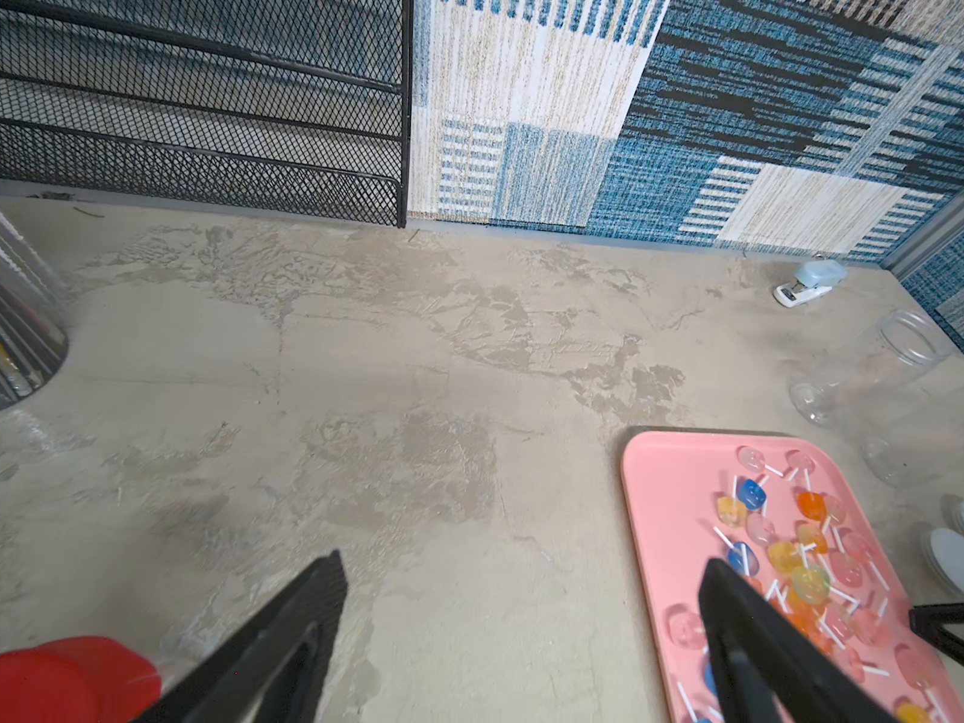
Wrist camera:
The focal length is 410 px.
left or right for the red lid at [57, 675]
Left, no doubt.

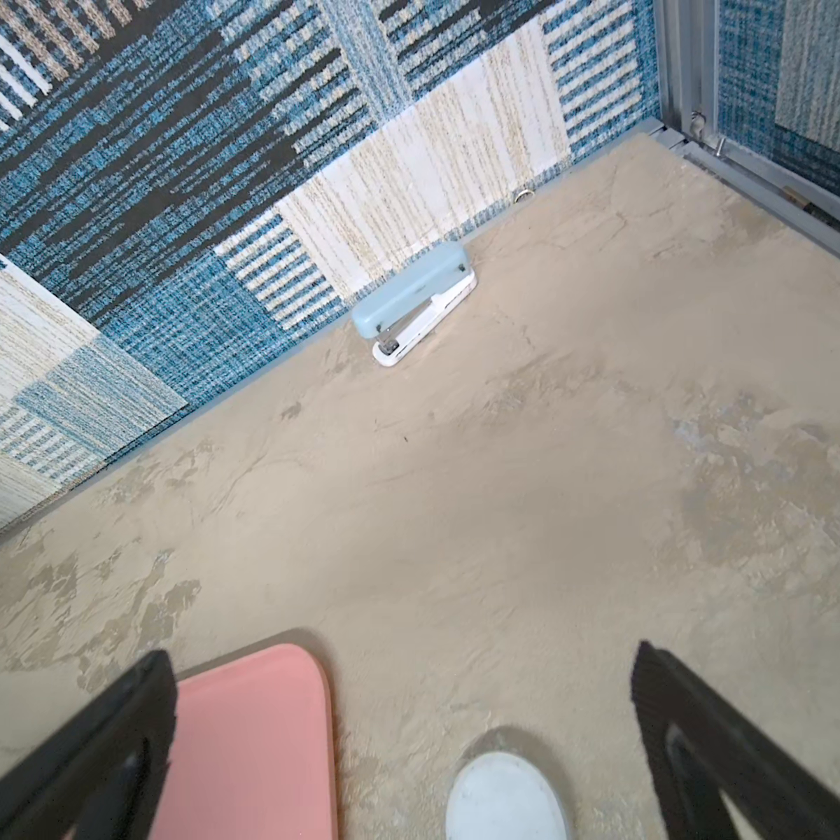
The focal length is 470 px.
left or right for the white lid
Right, no doubt.

